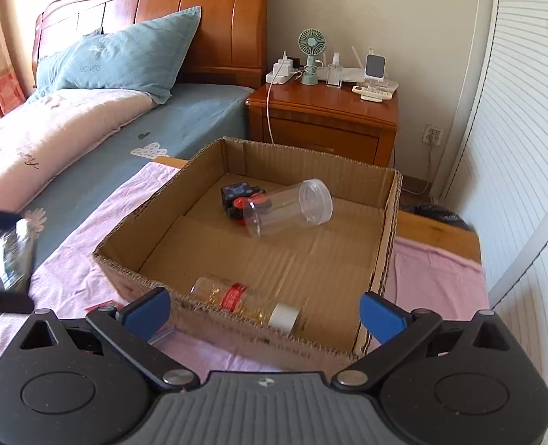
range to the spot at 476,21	699 mm
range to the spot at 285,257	315 mm
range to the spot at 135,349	66 mm
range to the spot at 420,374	54 mm
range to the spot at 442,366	55 mm
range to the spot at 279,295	281 mm
